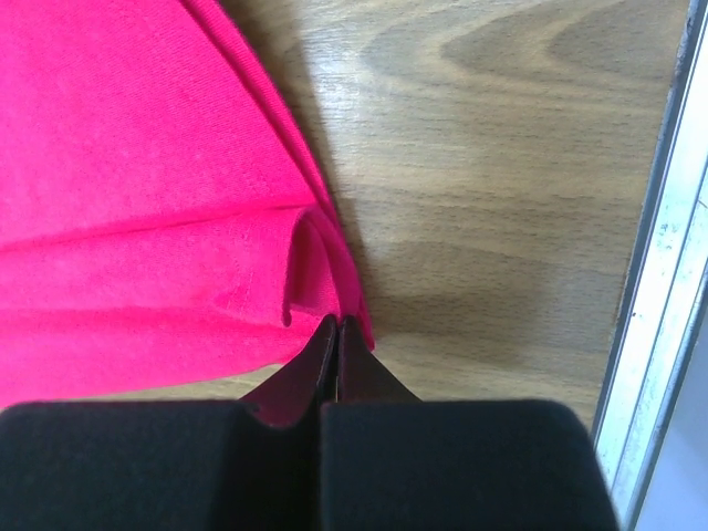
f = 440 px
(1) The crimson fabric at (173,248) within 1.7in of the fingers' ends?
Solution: no
